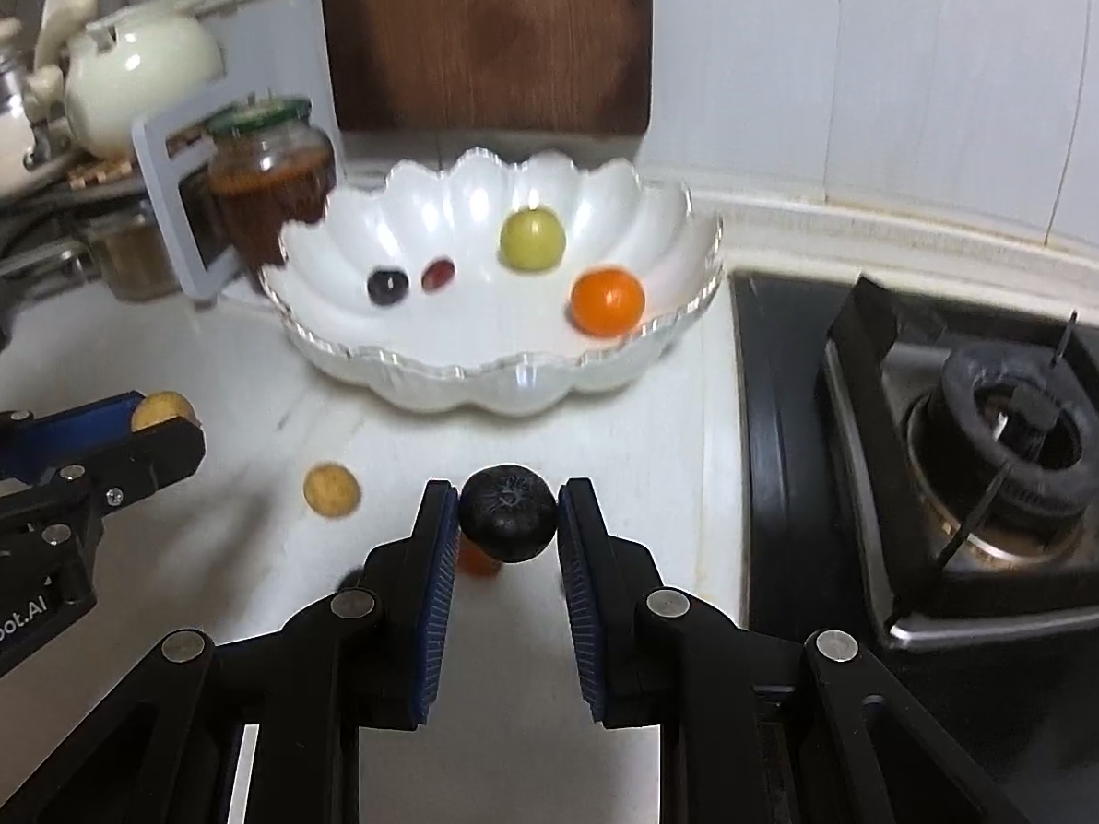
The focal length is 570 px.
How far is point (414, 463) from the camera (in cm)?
28.4
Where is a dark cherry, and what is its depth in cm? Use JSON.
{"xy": [388, 285], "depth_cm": 38.1}
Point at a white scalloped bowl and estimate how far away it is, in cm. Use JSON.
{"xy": [516, 326], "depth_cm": 36.2}
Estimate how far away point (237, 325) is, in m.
0.41
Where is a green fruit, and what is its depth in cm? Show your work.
Position in the image: (532, 239)
Edge pixels: (500, 240), (565, 240)
Size in pixels = 565 - 500 = 65 px
Real size ~ 4.7 cm
Depth = focal length * real size / size in pixels = 570 * 4.7 / 65 = 41.2 cm
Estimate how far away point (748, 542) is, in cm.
22.8
